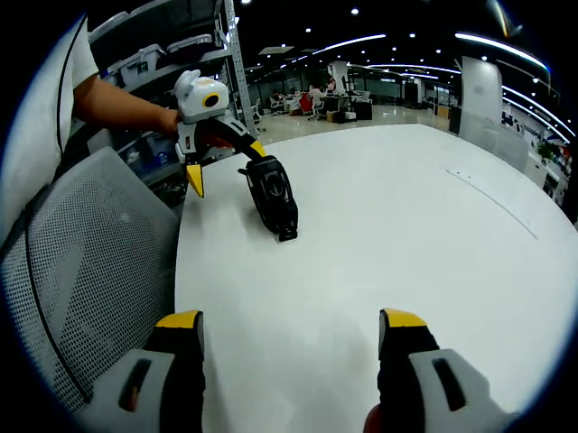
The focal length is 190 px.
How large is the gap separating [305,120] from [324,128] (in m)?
1.138

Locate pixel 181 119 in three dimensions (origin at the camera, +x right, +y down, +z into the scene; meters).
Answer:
(-0.185, -0.171, 0.244)

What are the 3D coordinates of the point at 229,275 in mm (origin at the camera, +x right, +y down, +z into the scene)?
(-71, 60, 203)

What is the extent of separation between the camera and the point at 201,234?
269 millimetres

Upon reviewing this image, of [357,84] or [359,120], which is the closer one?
[359,120]

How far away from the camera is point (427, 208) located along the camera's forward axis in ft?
0.802

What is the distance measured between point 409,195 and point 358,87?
19.941ft

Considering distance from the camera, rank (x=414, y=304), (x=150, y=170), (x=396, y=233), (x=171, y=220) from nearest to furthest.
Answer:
(x=414, y=304), (x=396, y=233), (x=171, y=220), (x=150, y=170)

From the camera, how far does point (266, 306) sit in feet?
0.554

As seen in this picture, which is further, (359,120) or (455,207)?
(359,120)

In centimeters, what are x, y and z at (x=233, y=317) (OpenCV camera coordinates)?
(-5.6, 9.2, 16.1)

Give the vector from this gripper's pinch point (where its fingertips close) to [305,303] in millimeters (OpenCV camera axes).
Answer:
(8, 14, 41)

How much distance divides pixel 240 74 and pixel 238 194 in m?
0.819

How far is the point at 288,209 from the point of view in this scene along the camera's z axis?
23.4 centimetres

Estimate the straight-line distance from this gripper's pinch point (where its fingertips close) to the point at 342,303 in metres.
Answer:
0.057

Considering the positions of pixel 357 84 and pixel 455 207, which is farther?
pixel 357 84

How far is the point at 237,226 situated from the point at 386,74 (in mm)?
6707

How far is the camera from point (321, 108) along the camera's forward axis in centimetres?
420.1

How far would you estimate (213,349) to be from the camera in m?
0.134

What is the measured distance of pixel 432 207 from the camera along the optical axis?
9.69 inches

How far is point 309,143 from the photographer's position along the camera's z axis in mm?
538

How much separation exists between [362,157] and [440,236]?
28.2cm

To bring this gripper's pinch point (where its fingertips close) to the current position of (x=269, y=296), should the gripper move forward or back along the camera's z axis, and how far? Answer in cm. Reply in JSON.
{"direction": "forward", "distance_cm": 5.2}

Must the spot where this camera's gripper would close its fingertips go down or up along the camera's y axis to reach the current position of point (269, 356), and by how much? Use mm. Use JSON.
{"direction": "down", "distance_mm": 50}

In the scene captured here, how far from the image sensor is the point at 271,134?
355.8 cm

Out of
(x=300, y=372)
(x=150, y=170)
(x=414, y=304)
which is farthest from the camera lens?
(x=150, y=170)

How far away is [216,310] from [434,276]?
0.765 ft
